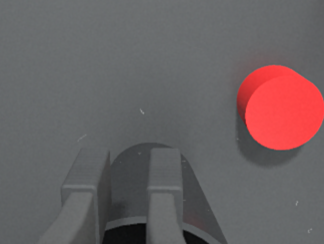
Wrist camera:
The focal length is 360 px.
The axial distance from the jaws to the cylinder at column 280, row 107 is 9.9 cm.
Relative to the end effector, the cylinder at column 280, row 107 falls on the right.
